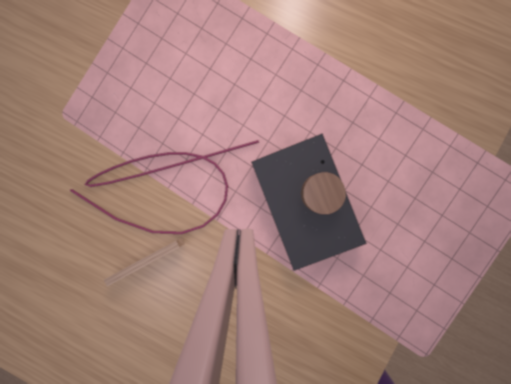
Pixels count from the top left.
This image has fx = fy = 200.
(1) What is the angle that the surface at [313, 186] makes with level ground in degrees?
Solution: 0
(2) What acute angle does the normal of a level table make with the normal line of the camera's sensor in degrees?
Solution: 3
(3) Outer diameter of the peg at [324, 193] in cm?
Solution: 4.4
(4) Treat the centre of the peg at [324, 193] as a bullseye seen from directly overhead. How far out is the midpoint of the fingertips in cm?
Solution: 8.5
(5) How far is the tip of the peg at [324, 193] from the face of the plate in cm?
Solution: 1.5
